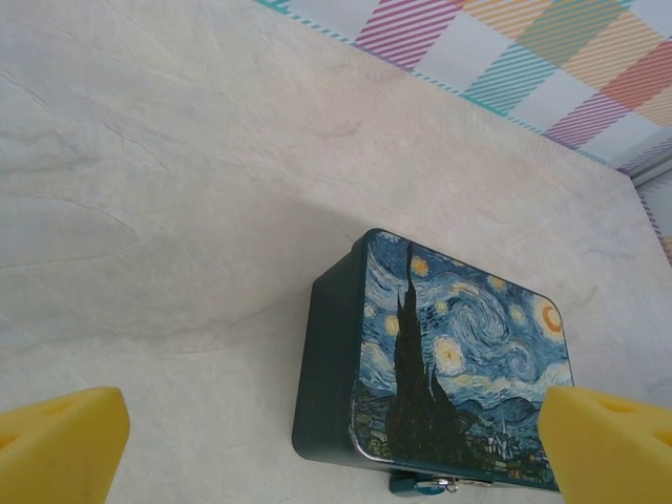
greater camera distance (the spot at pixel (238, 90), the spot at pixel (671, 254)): the spot at pixel (671, 254)
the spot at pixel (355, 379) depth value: 20.0cm
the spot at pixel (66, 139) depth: 25.9cm
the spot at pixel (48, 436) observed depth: 6.9cm
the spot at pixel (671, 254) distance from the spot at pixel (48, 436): 89.8cm
